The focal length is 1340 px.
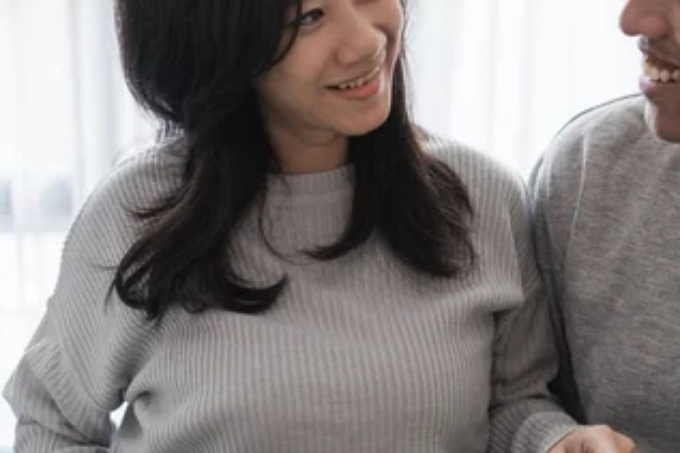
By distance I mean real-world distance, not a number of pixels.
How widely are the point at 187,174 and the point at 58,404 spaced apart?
272 mm

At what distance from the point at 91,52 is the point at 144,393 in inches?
54.3

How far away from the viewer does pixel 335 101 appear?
1280mm

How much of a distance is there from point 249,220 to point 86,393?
0.24m

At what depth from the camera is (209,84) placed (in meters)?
1.29

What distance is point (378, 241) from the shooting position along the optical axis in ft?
4.32

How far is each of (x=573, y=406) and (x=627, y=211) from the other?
0.24 m

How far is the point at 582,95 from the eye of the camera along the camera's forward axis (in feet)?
9.05

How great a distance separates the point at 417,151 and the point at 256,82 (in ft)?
0.58

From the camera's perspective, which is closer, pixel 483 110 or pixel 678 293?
pixel 678 293

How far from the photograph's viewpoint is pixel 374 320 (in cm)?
126

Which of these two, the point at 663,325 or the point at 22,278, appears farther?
the point at 22,278

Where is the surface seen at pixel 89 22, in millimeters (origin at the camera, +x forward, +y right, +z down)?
(2566, -468, -380)

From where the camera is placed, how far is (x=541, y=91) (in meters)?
2.73

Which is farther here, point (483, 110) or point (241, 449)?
point (483, 110)

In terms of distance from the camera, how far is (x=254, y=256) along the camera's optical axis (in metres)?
1.30

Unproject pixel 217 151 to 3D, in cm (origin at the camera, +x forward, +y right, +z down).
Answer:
(133, -12, -7)

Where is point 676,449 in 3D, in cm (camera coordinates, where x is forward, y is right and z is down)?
(137, 35, 23)

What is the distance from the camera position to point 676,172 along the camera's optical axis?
1367mm

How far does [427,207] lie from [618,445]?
30 centimetres

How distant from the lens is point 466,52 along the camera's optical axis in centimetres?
271
